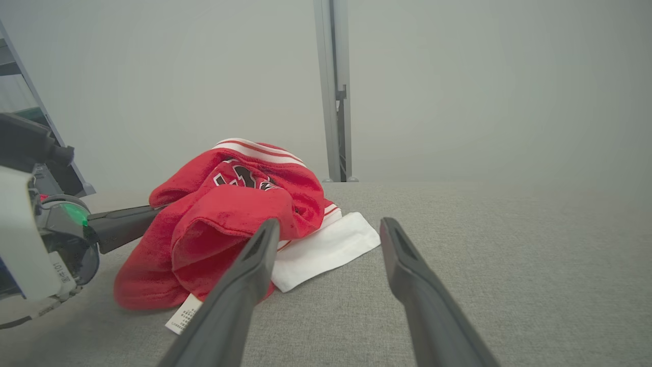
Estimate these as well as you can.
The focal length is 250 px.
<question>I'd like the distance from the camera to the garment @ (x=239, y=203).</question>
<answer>Roughly 19.8 cm.</answer>
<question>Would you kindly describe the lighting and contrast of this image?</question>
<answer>Evenly lit, slightly hazy, low contrast</answer>
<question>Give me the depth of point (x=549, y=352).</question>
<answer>Roughly 16.5 cm.</answer>
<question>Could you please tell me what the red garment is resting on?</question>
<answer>The red garment is resting on a grey, fabric-like surface.</answer>
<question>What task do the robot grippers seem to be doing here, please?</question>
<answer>Handling or folding clothing</answer>
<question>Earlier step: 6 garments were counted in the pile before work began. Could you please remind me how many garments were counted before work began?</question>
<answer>6 garments</answer>
